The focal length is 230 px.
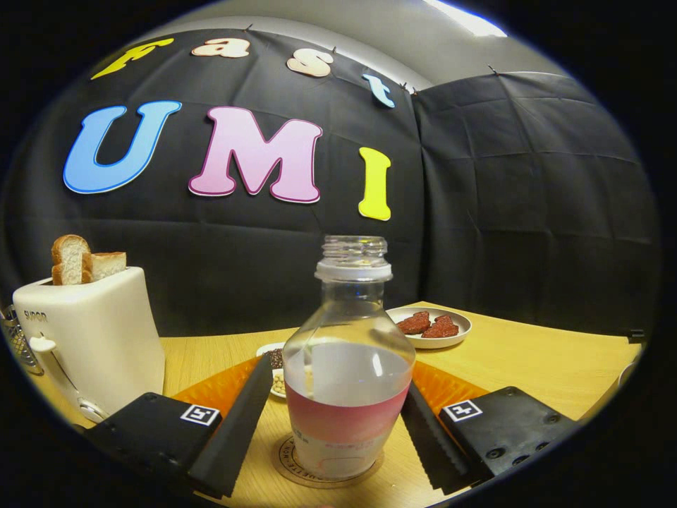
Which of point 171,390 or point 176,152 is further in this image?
point 176,152

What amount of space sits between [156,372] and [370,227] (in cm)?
70.0

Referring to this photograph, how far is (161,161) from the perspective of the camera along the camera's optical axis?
342 millimetres

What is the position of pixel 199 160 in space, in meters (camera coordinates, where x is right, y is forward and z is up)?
(-0.299, 0.399, 0.239)

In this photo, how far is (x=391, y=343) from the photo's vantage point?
0.305ft

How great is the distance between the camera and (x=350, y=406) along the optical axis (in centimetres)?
7.7

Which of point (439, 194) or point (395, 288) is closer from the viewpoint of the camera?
point (395, 288)

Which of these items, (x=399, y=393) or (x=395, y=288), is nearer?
(x=399, y=393)

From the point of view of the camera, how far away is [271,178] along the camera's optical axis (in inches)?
20.31

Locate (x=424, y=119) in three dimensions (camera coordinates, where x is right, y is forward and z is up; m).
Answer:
(0.479, 1.002, 0.854)

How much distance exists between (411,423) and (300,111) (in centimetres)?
77.5

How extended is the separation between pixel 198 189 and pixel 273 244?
0.23m

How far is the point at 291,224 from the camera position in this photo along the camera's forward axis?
55.3 cm

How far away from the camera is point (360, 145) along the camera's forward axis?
0.71 meters

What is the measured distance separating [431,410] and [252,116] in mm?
682

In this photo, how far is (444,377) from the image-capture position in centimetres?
10.0

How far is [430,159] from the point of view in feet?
3.26
